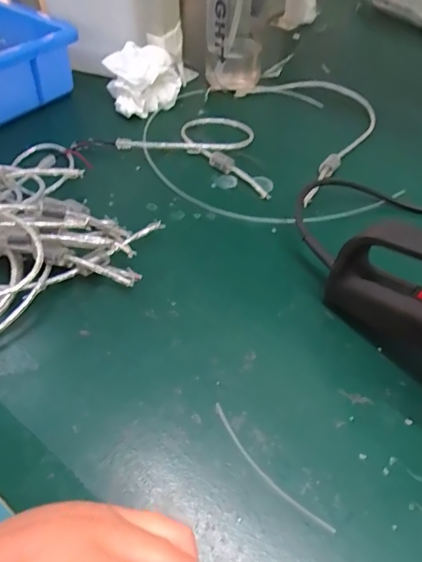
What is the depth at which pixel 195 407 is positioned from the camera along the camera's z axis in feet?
1.060

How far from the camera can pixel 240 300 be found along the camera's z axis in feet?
1.268

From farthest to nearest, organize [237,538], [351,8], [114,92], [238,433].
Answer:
[351,8] → [114,92] → [238,433] → [237,538]

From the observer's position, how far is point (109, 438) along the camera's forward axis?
1.000 ft

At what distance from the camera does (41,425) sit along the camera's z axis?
31.0 centimetres

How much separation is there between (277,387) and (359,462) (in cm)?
7.3

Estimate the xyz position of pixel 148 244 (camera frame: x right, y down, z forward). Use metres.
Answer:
(-0.059, -0.035, 0.423)

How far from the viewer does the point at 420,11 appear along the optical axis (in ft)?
2.398

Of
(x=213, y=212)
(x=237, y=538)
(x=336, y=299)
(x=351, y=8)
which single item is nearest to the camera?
(x=237, y=538)

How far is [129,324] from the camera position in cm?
36.4

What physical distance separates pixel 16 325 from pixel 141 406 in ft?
0.415

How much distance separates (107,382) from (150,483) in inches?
3.15

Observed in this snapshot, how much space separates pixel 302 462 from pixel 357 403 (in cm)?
6.3

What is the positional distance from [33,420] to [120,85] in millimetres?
405

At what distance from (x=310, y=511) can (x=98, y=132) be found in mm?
462

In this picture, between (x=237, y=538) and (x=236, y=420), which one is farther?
(x=236, y=420)

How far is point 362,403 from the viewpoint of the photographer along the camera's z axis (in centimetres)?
33.0

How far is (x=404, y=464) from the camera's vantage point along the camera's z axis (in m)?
0.304

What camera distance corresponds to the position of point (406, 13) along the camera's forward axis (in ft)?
2.470

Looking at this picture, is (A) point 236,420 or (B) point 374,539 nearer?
(B) point 374,539

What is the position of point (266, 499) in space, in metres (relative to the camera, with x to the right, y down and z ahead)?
(0.035, 0.139, 0.287)

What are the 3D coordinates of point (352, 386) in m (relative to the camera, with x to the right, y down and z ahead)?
(0.107, 0.079, 0.339)

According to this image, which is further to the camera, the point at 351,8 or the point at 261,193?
the point at 351,8
